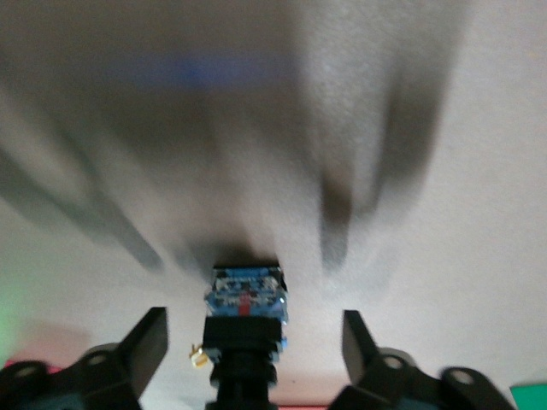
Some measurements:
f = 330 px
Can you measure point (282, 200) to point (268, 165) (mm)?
18 mm
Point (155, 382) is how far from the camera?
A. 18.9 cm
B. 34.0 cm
B
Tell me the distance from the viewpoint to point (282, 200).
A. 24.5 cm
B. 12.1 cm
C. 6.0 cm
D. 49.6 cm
B
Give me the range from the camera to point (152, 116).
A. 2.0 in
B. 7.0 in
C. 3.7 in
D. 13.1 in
C
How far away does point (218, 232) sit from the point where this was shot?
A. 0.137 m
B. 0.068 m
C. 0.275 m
A
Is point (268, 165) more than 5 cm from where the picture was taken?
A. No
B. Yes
B
